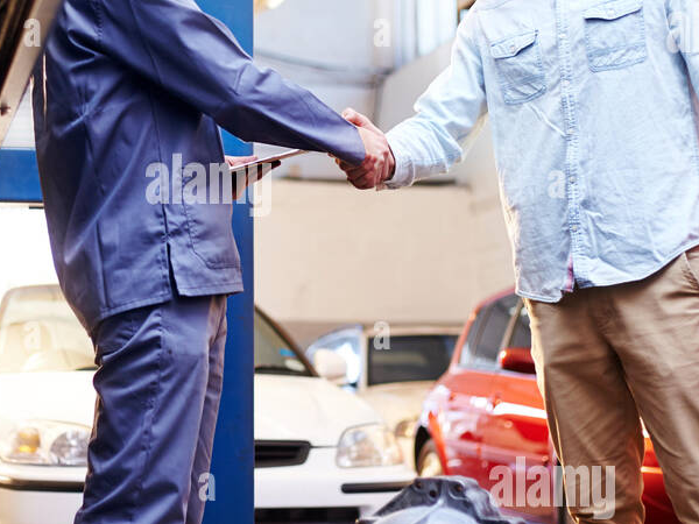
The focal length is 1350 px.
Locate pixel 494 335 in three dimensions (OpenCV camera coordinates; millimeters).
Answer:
(723, 371, 6921)

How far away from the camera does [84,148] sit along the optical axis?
7.33 ft

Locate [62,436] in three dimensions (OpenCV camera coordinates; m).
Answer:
(-1.05, 0.64, 4.87)

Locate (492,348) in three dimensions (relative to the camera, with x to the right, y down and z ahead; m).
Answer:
(0.71, 0.43, 6.89)

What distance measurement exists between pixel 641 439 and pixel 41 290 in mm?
3800

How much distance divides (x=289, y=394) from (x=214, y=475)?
248 cm

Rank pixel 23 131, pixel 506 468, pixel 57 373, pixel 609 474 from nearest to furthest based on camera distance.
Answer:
pixel 609 474
pixel 57 373
pixel 506 468
pixel 23 131

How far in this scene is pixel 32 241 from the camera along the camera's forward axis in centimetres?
550

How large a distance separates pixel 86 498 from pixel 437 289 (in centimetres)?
1485

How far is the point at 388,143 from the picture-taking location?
8.62ft

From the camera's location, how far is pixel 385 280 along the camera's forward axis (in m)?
16.9

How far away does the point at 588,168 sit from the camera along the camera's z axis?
8.44 feet

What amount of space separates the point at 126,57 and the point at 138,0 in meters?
0.10

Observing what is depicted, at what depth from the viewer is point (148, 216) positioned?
219 cm

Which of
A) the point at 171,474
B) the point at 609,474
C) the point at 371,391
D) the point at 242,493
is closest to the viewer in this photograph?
the point at 171,474

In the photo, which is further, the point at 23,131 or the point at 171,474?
the point at 23,131

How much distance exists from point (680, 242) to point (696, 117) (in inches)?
11.1

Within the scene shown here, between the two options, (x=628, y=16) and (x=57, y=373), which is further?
(x=57, y=373)

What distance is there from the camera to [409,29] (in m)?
17.5

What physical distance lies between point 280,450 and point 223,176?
125 inches

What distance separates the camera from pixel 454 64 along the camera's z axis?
9.40ft

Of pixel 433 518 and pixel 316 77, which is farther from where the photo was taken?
pixel 316 77

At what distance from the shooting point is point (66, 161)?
2.25 meters
